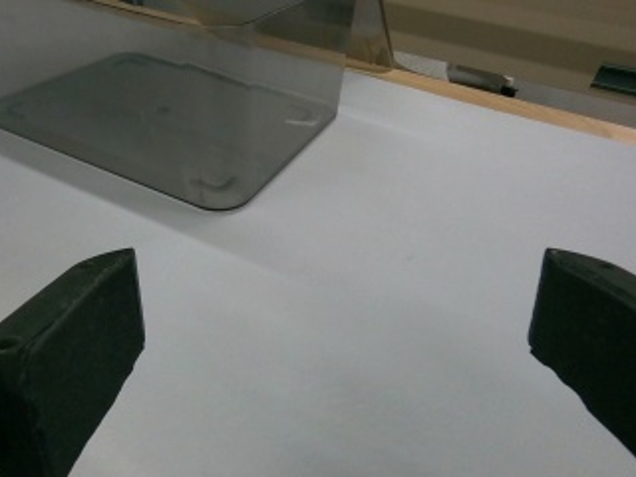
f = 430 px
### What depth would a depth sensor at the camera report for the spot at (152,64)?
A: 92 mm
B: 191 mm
B

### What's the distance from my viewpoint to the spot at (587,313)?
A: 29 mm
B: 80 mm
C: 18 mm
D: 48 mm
B

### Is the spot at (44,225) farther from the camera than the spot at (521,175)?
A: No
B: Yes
A

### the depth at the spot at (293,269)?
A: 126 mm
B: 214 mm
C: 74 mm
B

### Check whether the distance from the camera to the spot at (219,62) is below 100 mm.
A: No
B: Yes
A

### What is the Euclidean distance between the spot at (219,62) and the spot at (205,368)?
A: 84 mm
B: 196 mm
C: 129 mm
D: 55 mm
C

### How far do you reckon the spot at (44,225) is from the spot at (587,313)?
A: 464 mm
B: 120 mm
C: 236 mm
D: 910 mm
C

